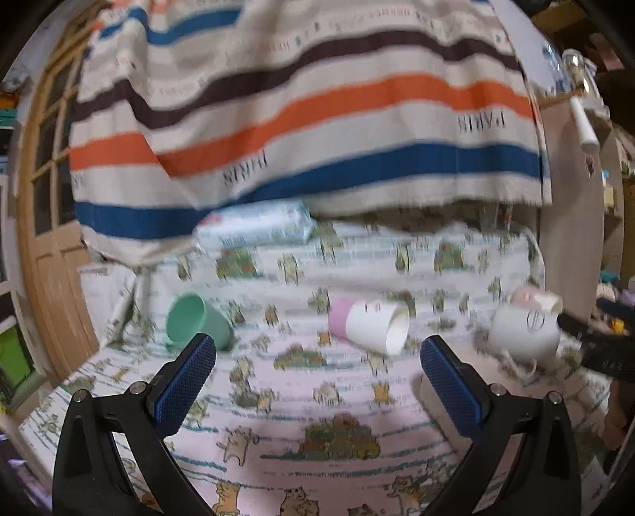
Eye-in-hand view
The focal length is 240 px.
Input: Work out how far the point at 445,172 is from the camera's viewpoint.
1: 1.205m 2: 0.369m 3: 0.548m 4: 0.812m
Output: 2
Input: Determine whether the point at 270,219 is positioned at a distance of less than 0.3m from the camera.
1: Yes 2: No
Output: 2
Input: Which is nearest the camera out of the point at 118,367 and the point at 363,448?
1: the point at 118,367 2: the point at 363,448
Output: 2
